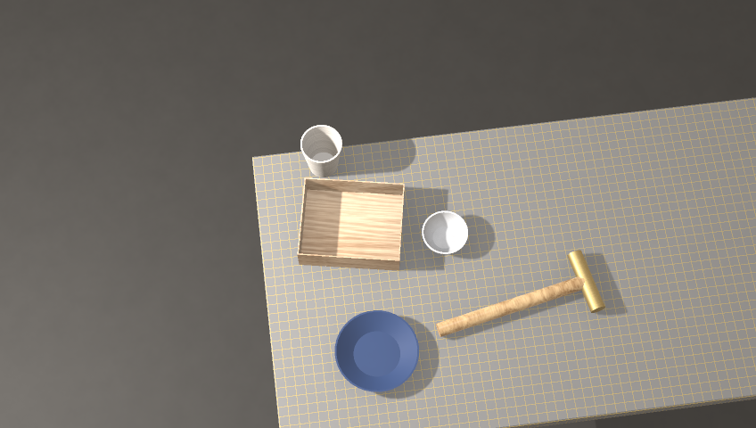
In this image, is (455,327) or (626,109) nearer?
(455,327)

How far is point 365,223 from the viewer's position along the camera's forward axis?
2322mm

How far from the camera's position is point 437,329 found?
2.247 meters

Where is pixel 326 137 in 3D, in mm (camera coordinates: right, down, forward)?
(-92, -137, 2328)

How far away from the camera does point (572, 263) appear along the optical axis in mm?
2273

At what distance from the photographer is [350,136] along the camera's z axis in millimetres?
3066

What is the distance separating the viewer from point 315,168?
2.315m

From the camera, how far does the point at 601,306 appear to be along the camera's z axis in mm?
2237

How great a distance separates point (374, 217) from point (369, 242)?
0.165 ft

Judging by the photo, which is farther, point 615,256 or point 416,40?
point 416,40

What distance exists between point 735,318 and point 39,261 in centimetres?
155.8

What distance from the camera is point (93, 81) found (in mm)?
3125

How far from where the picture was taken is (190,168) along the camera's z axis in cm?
303.8

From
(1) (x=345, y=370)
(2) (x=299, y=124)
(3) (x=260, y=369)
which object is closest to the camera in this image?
(1) (x=345, y=370)

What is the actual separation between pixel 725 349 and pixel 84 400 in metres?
1.387

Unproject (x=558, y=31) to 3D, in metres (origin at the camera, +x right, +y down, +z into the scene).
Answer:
(0.441, -0.445, 3.169)

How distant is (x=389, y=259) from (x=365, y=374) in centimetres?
20.2
